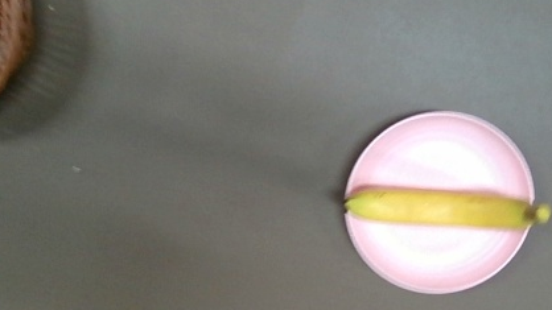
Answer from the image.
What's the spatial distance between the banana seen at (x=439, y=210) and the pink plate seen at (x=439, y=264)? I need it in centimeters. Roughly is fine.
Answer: 8 centimeters or so.
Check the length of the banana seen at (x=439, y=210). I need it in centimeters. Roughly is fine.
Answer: 21 centimeters end to end.
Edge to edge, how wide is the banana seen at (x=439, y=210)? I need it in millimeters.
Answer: 36 millimeters
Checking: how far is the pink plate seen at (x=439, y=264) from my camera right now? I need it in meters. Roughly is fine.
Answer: Somewhere near 0.57 meters.
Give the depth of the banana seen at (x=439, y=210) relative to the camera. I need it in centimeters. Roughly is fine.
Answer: About 53 centimeters.
